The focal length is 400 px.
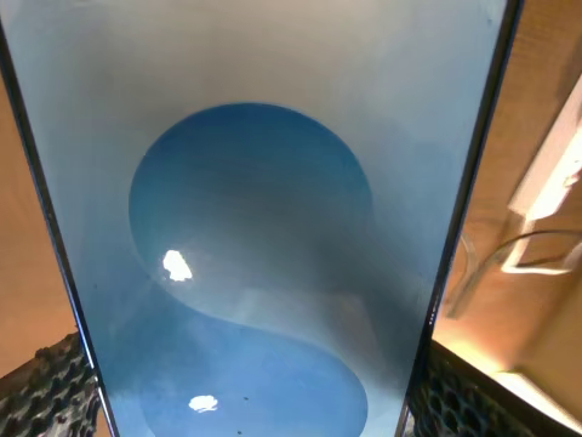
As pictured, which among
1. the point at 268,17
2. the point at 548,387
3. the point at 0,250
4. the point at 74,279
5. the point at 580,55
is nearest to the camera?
the point at 268,17

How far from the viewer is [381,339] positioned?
84mm

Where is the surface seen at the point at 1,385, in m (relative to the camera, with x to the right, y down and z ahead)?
(-0.050, 0.029, 0.064)

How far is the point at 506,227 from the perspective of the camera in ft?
1.622

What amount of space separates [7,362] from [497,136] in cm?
43.5

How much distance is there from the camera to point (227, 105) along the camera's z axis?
6.0 cm

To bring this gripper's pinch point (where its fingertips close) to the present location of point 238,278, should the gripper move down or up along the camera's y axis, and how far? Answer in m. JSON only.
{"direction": "up", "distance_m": 0.022}

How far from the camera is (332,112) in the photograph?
61mm

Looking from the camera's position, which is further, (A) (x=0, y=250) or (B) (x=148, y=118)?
(A) (x=0, y=250)

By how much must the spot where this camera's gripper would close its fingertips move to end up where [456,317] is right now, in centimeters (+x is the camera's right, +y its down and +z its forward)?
(23.5, 10.3, 46.4)

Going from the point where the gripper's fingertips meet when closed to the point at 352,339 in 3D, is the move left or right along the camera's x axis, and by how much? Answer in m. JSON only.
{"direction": "right", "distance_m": 0.021}

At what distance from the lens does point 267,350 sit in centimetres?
8.3

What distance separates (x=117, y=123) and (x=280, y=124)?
0.086 ft

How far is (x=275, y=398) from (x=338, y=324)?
0.025m

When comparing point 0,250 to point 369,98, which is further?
point 0,250

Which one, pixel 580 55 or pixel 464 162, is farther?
pixel 580 55

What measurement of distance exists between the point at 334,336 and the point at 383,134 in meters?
0.043

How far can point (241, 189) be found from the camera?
6.8 cm

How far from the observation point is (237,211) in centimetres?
7.0

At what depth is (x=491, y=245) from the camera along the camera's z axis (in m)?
0.501

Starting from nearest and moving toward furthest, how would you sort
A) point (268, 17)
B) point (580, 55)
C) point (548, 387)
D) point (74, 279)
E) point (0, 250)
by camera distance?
point (268, 17) < point (74, 279) < point (0, 250) < point (580, 55) < point (548, 387)

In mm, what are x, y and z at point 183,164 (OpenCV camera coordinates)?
(-18, -9, 65)

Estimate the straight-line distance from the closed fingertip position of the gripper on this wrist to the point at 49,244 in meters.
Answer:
0.170

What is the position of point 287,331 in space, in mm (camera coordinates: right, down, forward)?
(-1, 23, 82)

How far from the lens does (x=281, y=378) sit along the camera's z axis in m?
0.087

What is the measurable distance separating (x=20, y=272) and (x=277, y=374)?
190mm

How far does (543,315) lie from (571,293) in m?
0.076
